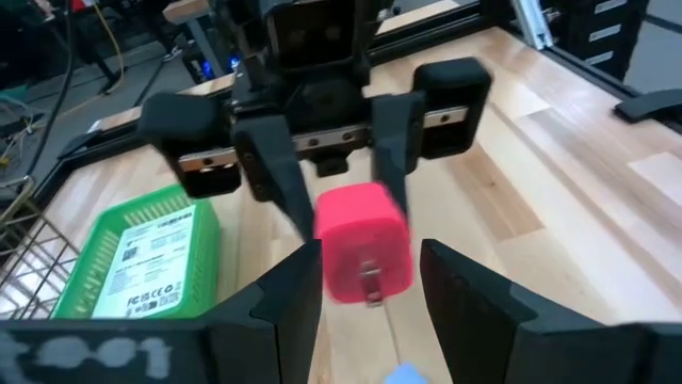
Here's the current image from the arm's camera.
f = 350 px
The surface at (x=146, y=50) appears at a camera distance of 4059 millimeters.
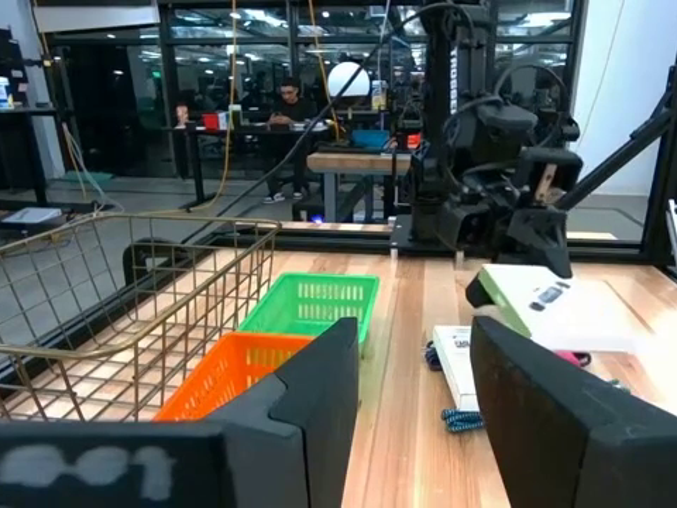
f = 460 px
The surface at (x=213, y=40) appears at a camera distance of 4358 millimeters.
